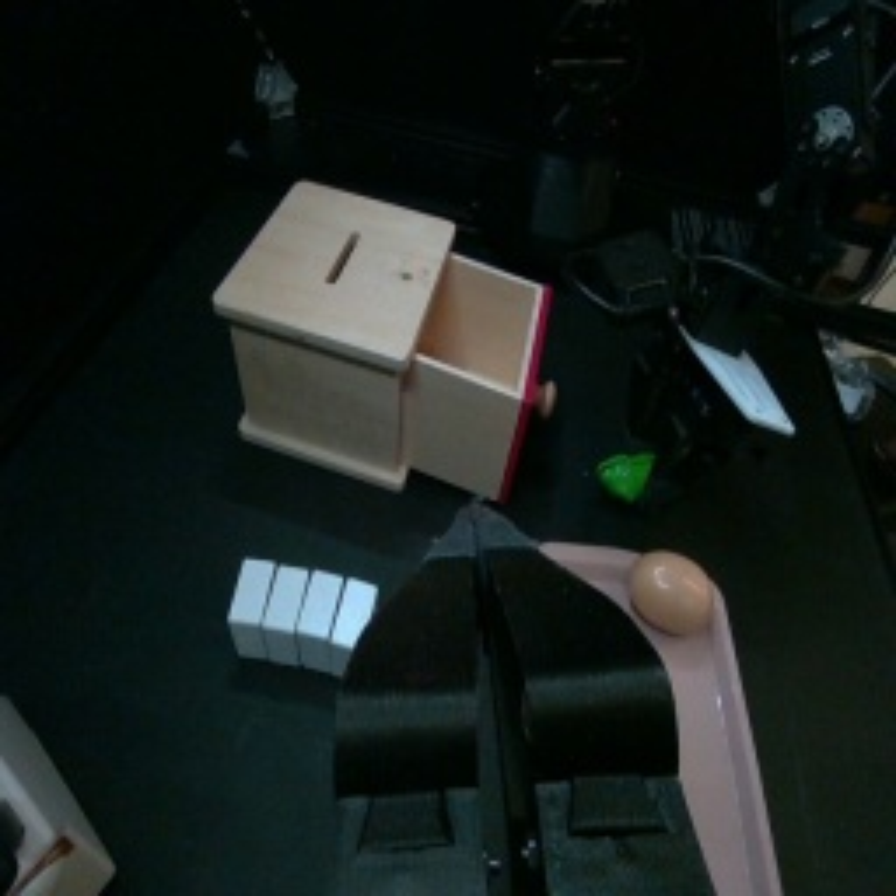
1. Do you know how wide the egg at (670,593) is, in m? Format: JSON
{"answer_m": 0.050}
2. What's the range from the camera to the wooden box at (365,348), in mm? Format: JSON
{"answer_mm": 359}
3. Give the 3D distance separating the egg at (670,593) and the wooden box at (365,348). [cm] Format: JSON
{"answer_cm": 23.3}
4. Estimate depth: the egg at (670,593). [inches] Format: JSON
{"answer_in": 14.1}
